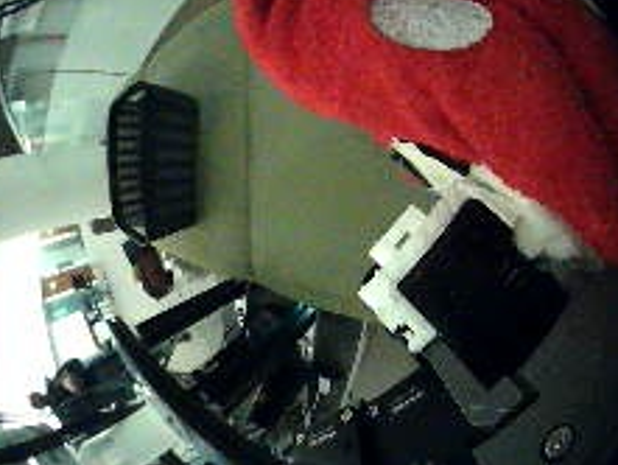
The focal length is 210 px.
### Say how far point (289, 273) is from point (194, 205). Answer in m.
0.294

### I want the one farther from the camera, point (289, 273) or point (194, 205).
point (194, 205)

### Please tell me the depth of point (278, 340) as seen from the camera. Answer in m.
0.379

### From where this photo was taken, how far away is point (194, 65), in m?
0.399

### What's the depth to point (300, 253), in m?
0.380

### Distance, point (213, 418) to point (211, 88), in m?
0.648

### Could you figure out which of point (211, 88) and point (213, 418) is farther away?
point (211, 88)

